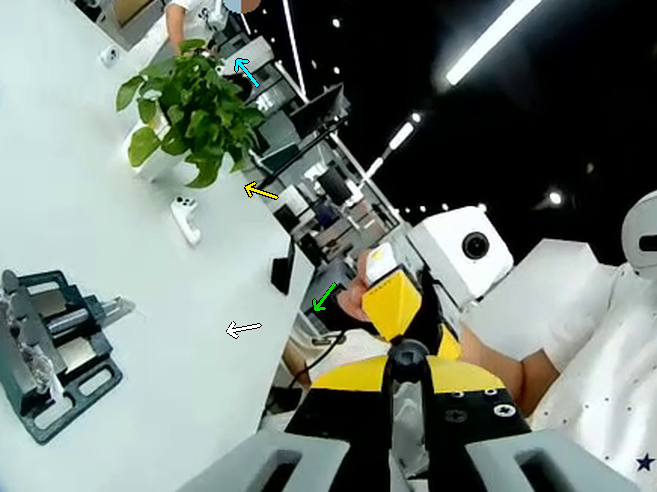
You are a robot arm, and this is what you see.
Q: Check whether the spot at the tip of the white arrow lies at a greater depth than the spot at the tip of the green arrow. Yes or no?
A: no
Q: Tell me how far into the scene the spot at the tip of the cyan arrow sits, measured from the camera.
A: approximately 502.9 centimeters
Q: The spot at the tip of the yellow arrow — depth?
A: approximately 158.4 centimeters
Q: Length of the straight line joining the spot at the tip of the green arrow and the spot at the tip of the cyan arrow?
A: approximately 486.3 centimeters
